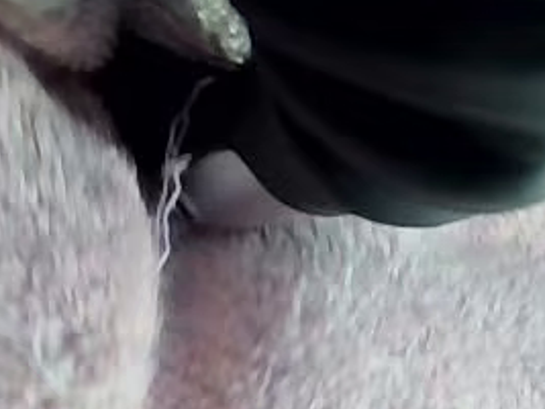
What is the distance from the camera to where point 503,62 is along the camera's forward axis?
0.058m

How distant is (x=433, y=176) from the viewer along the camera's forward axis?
0.074 metres

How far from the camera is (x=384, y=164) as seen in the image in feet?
0.244

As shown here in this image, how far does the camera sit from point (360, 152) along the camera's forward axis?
0.073 meters
